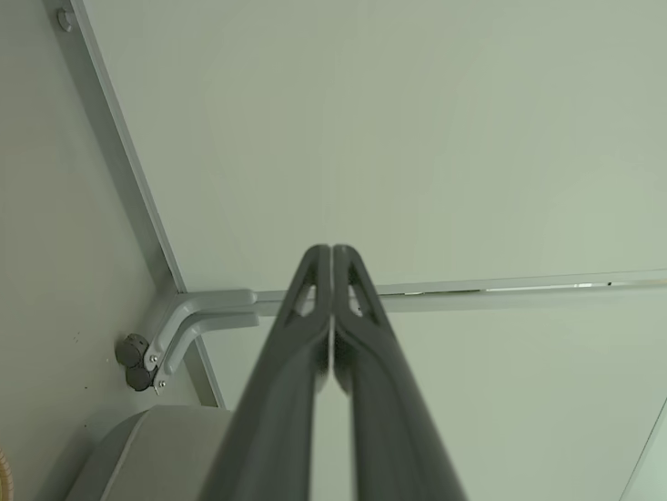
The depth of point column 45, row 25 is 0.698 m.
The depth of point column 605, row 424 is 1.158 m.
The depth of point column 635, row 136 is 0.758 m.
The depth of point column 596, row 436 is 1.187 m.
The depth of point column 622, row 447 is 1.209 m.
